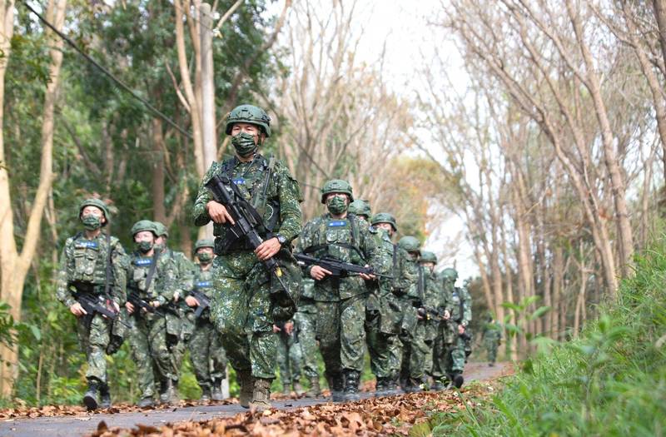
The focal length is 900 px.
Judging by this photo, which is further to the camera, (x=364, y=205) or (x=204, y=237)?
(x=204, y=237)

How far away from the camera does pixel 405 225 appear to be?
123 ft

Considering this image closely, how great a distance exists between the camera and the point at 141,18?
23.0m

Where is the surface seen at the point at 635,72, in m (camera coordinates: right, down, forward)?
(5.45, -2.64, 16.28)

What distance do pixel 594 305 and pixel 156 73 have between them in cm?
1625

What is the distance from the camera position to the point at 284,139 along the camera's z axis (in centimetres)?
2447

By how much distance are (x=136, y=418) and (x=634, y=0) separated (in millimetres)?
9321

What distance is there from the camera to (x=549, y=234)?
27.6 metres

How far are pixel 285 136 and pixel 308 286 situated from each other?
11.8 m

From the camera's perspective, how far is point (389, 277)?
10.1 meters

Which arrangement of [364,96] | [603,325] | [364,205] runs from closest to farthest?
[603,325], [364,205], [364,96]

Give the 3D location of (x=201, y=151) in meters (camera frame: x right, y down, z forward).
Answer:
(-2.30, -1.17, 15.72)

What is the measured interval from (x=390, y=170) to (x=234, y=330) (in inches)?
857

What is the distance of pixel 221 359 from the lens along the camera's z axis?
1285cm

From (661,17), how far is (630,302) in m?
4.10

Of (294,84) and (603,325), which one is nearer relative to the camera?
(603,325)

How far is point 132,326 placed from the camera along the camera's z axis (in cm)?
1068

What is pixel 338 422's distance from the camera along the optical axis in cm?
577

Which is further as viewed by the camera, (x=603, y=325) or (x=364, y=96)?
(x=364, y=96)

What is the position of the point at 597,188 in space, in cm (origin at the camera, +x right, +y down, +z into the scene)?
(579, -66, 1978)

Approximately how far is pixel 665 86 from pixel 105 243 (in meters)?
8.88

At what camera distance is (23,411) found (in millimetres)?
8492

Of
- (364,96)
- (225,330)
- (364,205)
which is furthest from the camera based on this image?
(364,96)
